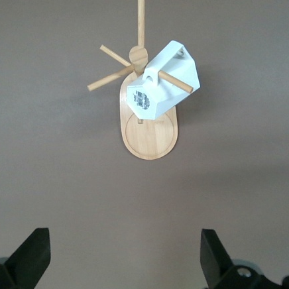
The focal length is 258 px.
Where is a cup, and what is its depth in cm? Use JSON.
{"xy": [160, 92], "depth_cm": 37.3}
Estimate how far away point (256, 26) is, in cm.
60.0
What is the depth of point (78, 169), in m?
0.657
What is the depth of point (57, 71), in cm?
63.0
